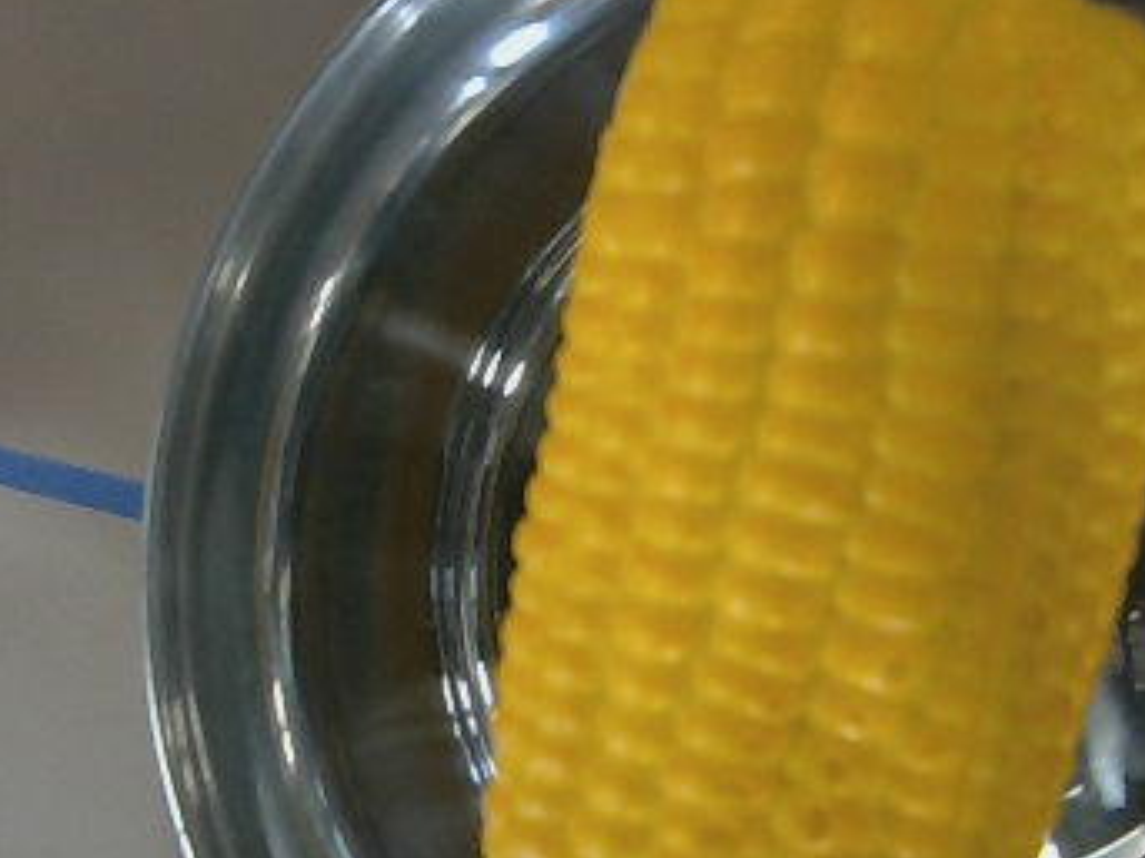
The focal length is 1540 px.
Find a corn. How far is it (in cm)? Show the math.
Position in the image: (896, 225)
Opposite edges: (515, 560), (1093, 684)
Apparent size = √((1093 − 515)² + (684 − 560)²) = 591 px
True size ≈ 4.8 cm
Distance from the camera = focal length × true size / apparent size = 1540 × 4.8 / 591 = 12.5 cm
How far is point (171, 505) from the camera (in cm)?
26.3
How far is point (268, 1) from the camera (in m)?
0.409
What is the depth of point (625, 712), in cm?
12.2
